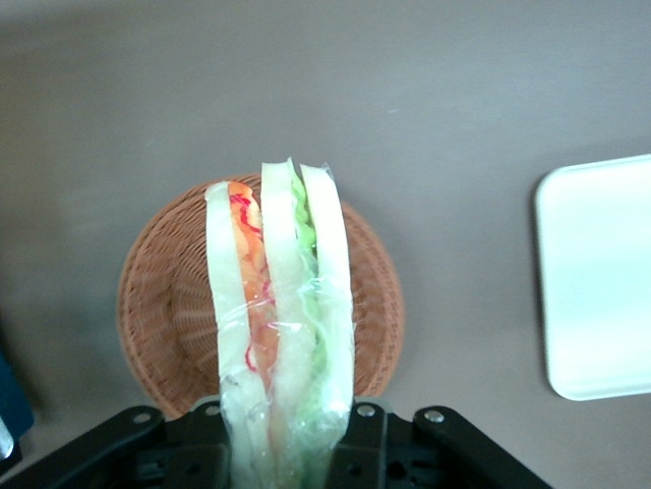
Operator: Kindly provide the distance between the sandwich at (277, 326) and the basket at (164, 307). Measure in centimetres. Leave out the unit.
Robot: 37
Operator: How far does the tray at (595, 276) lie from the point of view of this shot? Measure in centimetres. Leave out the unit.
Robot: 43
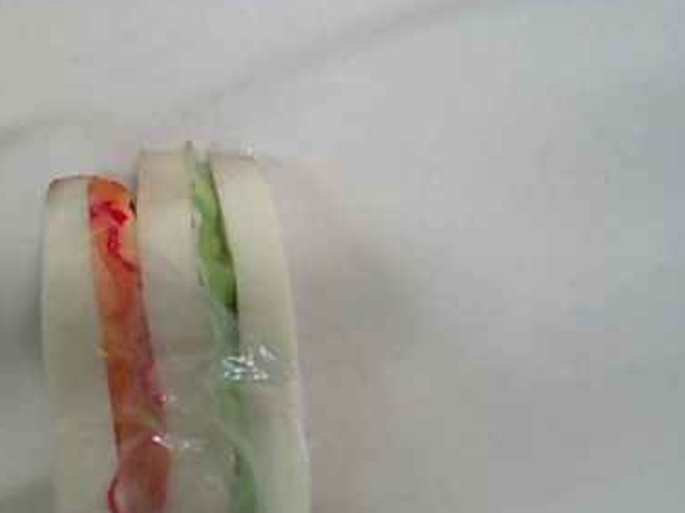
Operator: Kindly provide the distance between the sandwich at (172, 413) and point (678, 477). Measure in centimetres. Leave out the unit.
Robot: 15
Operator: How far does the sandwich at (172, 413) lie from the point of view of this shot? Measure in centimetres. Leave out the unit.
Robot: 12
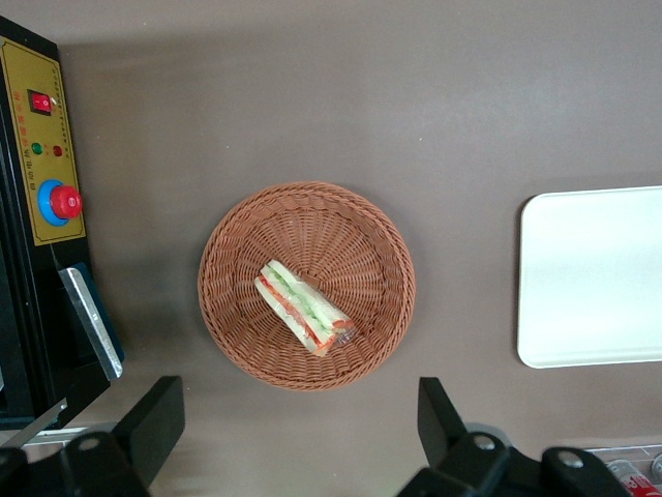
Operator: Kindly provide the distance between the sandwich at (302, 307) and the round brown wicker basket at (311, 207). Measure in centimetres. Leave out the unit.
Robot: 14
Operator: How far does the red button at (67, 202) lie from the point of view of this shot? Measure in centimetres. Leave out the unit.
Robot: 50
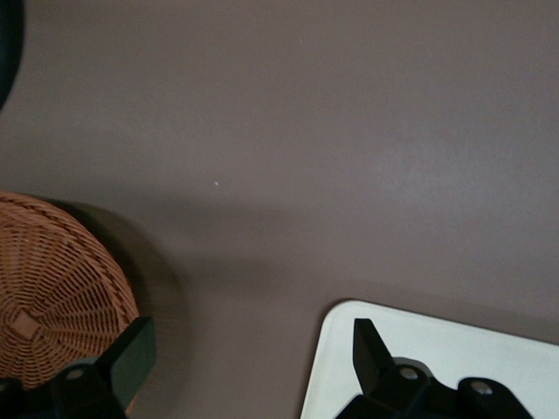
Operator: Kindly provide the distance between point (330, 65) and the wicker basket at (62, 288). Measure in centimetres. Leave out the unit.
Robot: 36
Operator: How far does the wicker basket at (62, 288) lie from the point of view of this shot? Measure in centimetres. Leave out the unit.
Robot: 36
